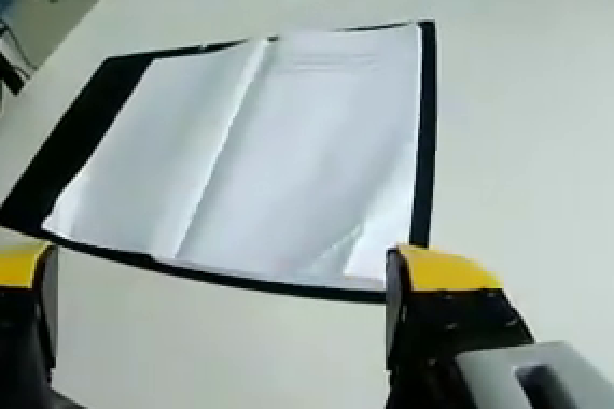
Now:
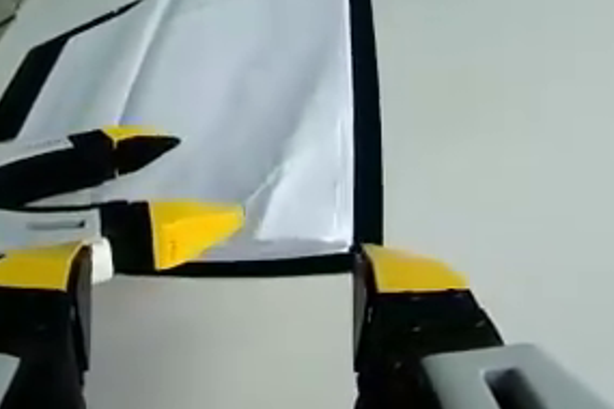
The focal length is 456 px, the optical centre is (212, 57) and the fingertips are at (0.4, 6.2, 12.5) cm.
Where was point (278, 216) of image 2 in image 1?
[358, 261]
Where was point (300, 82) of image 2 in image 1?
[378, 162]
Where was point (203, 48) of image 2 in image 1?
[297, 112]
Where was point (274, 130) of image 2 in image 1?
[357, 196]
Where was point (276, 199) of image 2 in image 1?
[357, 248]
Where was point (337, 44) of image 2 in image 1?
[407, 136]
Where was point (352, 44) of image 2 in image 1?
[419, 138]
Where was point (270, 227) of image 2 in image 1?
[352, 267]
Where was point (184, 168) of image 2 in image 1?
[278, 212]
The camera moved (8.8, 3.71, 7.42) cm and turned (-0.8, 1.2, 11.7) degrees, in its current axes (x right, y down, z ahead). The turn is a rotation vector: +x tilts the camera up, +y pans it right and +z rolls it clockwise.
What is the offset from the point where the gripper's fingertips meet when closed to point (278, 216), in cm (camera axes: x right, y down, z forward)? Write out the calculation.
In image 1: (358, 261)
Lens distortion: too large to triangulate
Depth ~ 21.5 cm
Right of the camera ~ 3.3 cm
Down from the camera ~ 7.9 cm
From the fingertips = (right, down, depth) - fingertips = (3.3, 7.9, 21.5) - (0.4, 6.2, 12.5) = (2.9, 1.7, 9.0) cm
Would closing now pinch that exact spot? no
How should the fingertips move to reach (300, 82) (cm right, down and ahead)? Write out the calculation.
In image 1: (378, 162)
Lens distortion: too large to triangulate
Depth ~ 27.9 cm
Right of the camera = (x - centre x) * depth / focal length = (300 - 212) * 27.9 / 456 = 5.4 cm
Down from the camera = (y - centre y) * depth / focal length = (82 - 57) * 27.9 / 456 = 1.5 cm
From the fingertips = (right, down, depth) - fingertips = (5.4, 1.5, 27.9) - (0.4, 6.2, 12.5) = (5.0, -4.7, 15.4) cm
Would closing now pinch that exact spot? no
